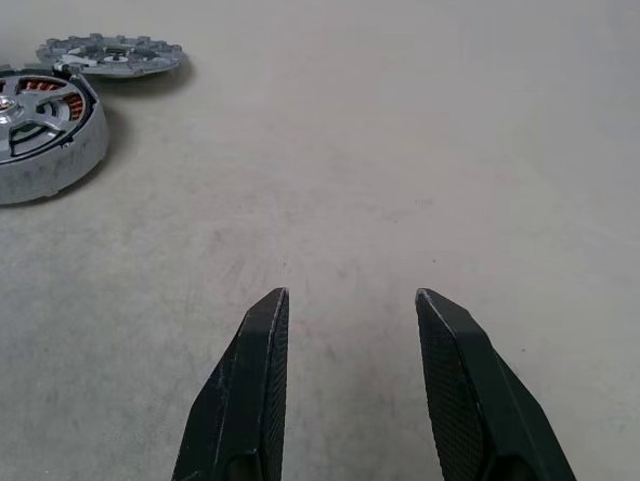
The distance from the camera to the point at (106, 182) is 20 centimetres.
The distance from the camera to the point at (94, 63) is 23 centimetres.
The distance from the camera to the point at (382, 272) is 18 centimetres.
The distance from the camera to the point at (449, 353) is 8 centimetres.
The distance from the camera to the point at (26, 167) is 17 centimetres.
